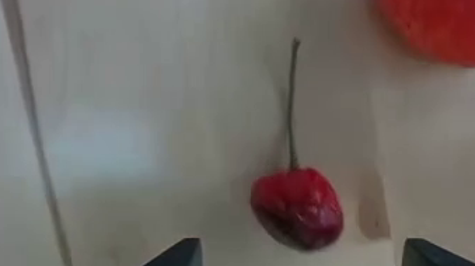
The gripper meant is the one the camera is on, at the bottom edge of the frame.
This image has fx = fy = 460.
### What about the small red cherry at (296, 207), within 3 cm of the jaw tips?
yes

